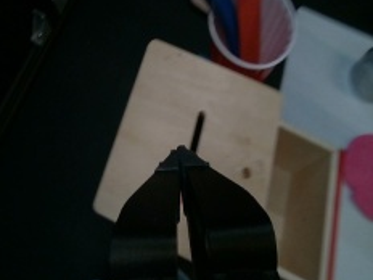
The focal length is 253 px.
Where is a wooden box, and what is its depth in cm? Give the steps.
Location: (163, 92)
Opposite edges: (120, 124), (331, 202)
Apparent size = sqrt((331 - 120)**2 + (202 - 124)**2) = 225 px
True size ~ 22.2 cm
Depth = focal length * true size / apparent size = 253 * 22.2 / 225 = 25.0 cm
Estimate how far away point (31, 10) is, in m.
0.383
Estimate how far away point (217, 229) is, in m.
0.076
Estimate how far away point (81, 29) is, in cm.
41.4
